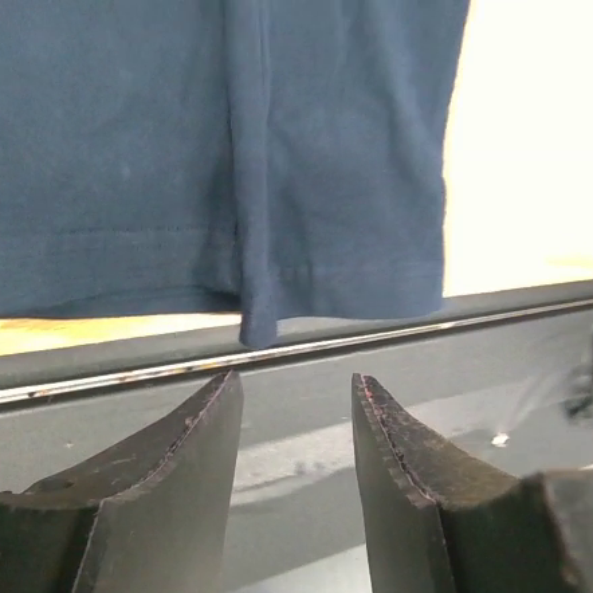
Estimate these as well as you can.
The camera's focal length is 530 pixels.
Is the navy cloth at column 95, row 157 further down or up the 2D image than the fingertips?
In the 2D image, the navy cloth at column 95, row 157 appears further up.
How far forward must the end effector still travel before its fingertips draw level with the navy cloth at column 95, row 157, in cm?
8.4 cm from the fingertips.
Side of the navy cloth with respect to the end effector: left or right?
It's left for the navy cloth.
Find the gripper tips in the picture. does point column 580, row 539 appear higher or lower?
Point column 580, row 539 is lower in the picture.
